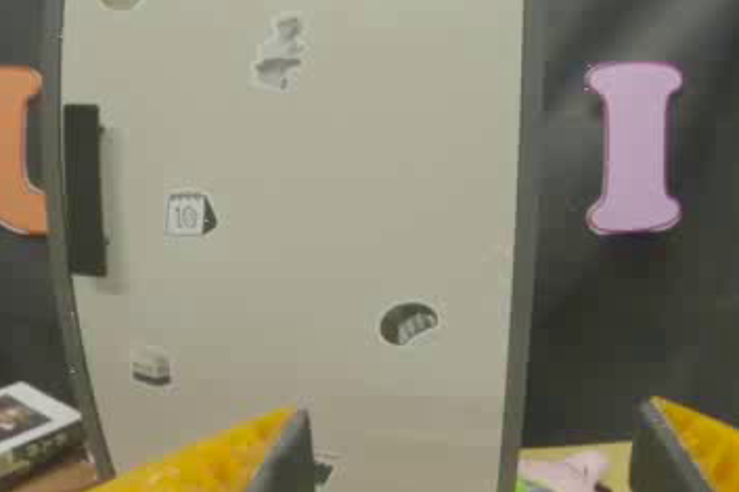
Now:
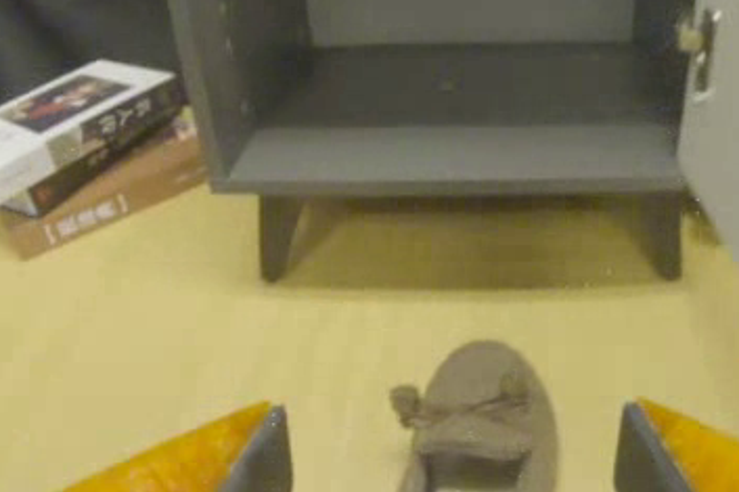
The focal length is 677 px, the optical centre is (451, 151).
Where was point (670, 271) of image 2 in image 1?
out of view
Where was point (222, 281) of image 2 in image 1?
out of view
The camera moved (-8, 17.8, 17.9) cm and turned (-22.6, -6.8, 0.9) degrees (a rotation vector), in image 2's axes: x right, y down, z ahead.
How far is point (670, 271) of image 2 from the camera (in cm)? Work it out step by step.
In image 1: out of view, so can't triangulate
Depth by eye ~ 57.5 cm
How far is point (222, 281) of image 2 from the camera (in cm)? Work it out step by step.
In image 1: out of view, so can't triangulate
Depth by eye ~ 57.4 cm
